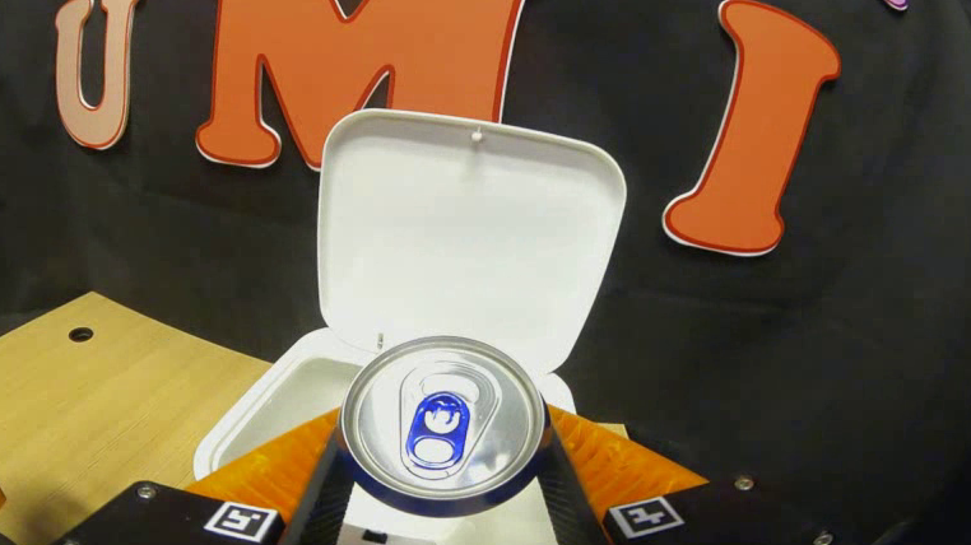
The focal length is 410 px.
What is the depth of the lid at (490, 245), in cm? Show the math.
Physical size ~ 19.3 cm
Edges: (319, 219), (606, 263)
Size in pixels = sqrt((606 - 319)**2 + (263 - 219)**2) = 290 px
Distance = focal length * physical size / size in pixels = 410 * 19.3 / 290 = 27.3 cm
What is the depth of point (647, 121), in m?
0.323
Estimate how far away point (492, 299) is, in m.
0.275
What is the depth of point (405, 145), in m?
0.238
